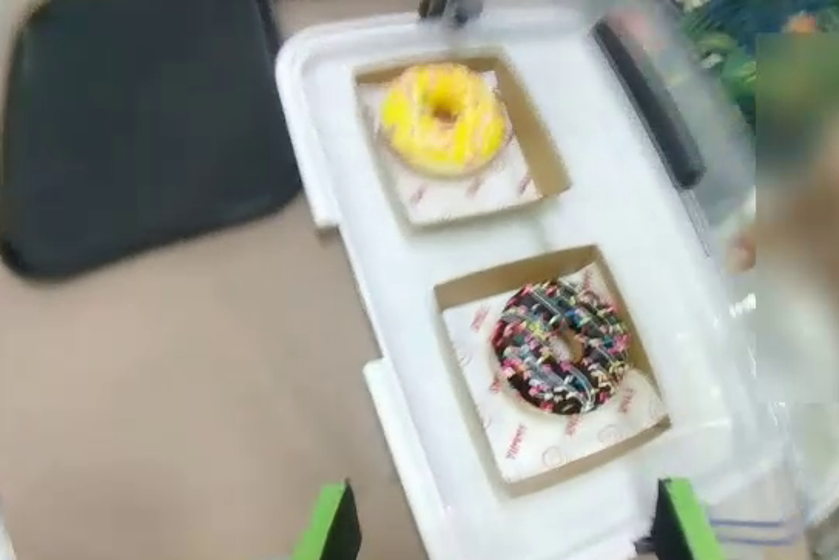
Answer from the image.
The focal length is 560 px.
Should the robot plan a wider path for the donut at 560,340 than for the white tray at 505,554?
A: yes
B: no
B
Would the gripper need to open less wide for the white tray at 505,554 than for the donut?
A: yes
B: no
B
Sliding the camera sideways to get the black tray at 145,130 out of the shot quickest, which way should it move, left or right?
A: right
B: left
A
